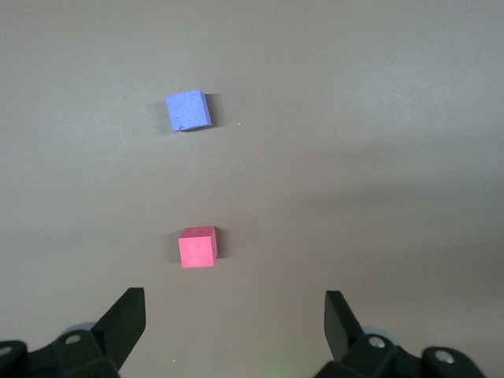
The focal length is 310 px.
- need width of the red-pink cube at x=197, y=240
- 6.6 cm
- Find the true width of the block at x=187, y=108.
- 6.5 cm
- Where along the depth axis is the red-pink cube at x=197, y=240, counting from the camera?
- 55.9 cm
